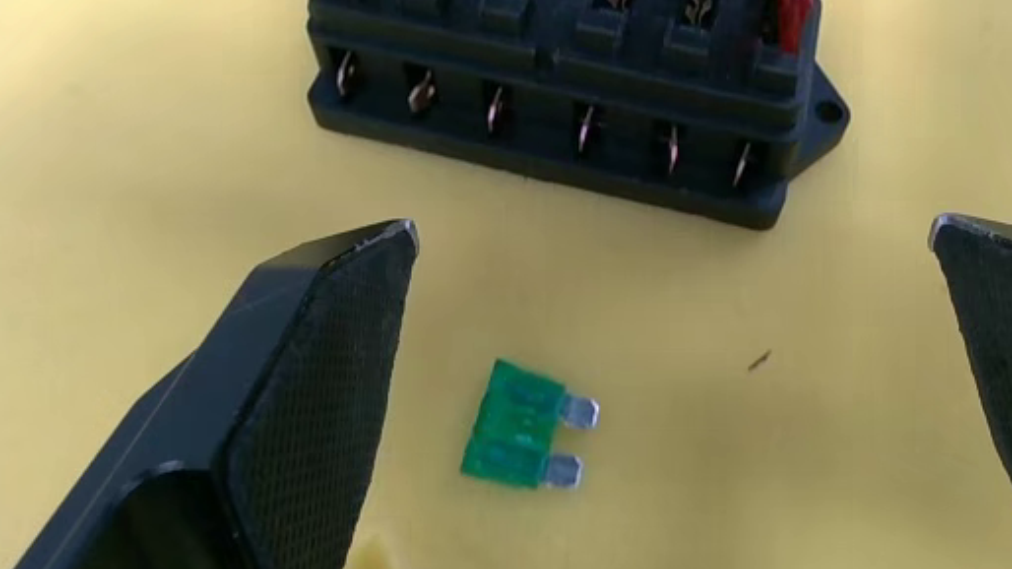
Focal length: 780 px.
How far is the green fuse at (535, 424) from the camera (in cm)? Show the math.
True size ≈ 1.7 cm
Edge pixels: (515, 487), (551, 379)
Apparent size = sqrt((551 - 515)^2 + (487 - 379)^2) = 114 px
Depth = focal length * true size / apparent size = 780 * 1.7 / 114 = 11.6 cm
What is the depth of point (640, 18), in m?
0.143
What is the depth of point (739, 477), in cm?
12.0
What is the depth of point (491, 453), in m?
0.119
